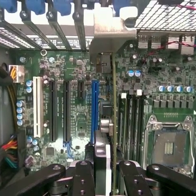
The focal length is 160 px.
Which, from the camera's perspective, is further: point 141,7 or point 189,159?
point 189,159

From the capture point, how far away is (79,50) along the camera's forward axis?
9.01 inches

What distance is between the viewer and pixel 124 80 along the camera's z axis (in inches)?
9.32

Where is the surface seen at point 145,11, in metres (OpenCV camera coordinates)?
(0.044, -0.079, 0.148)

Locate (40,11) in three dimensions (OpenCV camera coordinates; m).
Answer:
(-0.042, -0.062, 0.115)

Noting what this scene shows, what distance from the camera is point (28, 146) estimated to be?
227 mm

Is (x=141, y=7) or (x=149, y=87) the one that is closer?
(x=141, y=7)

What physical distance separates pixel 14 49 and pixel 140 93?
0.185 meters

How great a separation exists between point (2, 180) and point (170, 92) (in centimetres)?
25.2

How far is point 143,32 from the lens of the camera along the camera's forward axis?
0.202 metres

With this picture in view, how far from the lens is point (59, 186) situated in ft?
0.294

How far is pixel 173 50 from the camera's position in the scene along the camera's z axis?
0.214 meters

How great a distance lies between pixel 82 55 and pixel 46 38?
0.226 ft

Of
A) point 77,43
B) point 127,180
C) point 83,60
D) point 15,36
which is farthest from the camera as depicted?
point 83,60

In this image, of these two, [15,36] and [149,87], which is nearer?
[15,36]

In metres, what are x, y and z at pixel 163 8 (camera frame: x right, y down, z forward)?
(0.056, -0.078, 0.140)

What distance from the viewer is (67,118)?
230 millimetres

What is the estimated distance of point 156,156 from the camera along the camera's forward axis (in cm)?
24.8

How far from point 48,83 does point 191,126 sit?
222 millimetres

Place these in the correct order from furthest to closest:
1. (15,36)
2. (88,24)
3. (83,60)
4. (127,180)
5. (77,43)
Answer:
(83,60)
(77,43)
(15,36)
(88,24)
(127,180)

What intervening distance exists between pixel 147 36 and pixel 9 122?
22.5 centimetres

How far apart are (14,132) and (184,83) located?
257 millimetres

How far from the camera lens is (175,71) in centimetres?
23.9
